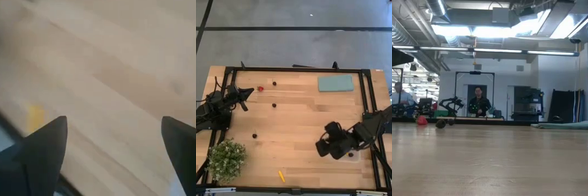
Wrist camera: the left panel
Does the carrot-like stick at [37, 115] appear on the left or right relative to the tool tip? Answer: Left
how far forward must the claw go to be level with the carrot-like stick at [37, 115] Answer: ~23.6 cm
